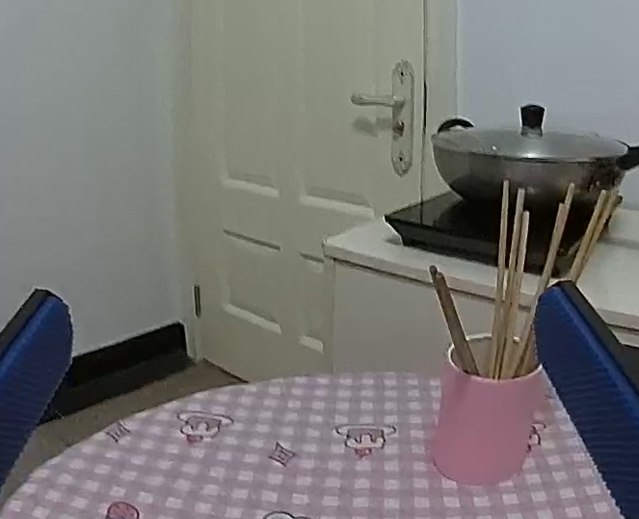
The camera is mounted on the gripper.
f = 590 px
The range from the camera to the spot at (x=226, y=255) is 1.80 m.
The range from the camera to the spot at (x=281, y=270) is 1.65 m.
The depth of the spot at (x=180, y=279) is 1.98 m.
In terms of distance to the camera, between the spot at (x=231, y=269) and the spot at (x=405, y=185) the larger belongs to the spot at (x=231, y=269).
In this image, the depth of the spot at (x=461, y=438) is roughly 0.45 m.
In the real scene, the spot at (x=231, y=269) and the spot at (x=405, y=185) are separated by 0.69 m, point to point.
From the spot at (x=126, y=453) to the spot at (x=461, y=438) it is 0.28 m.
